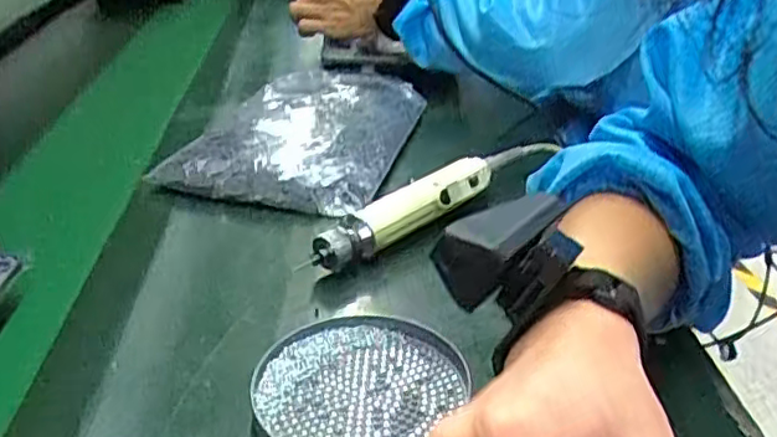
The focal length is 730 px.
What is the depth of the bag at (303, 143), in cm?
71.9
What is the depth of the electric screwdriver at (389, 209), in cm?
55.7
